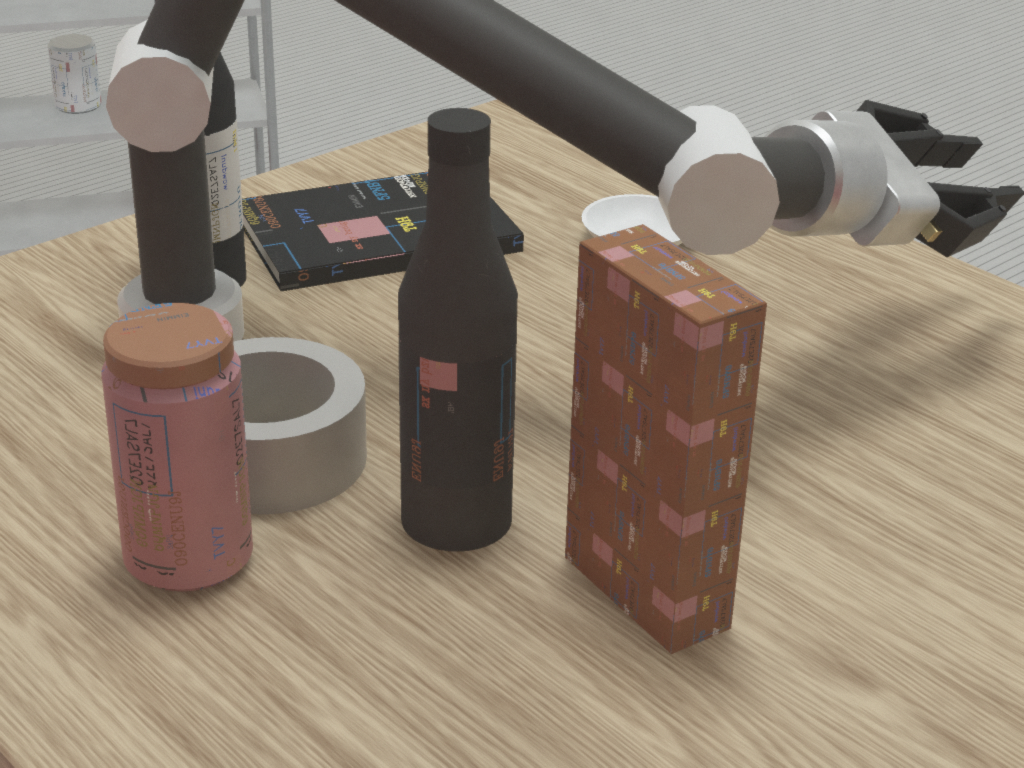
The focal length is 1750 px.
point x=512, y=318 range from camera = 34.2 inches.
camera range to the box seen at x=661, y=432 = 31.8 inches.
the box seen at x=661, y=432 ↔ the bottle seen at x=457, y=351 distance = 4.5 inches.
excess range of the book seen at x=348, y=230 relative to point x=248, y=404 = 7.7 inches.
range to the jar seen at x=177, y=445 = 32.9 inches.
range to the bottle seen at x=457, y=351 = 33.8 inches.
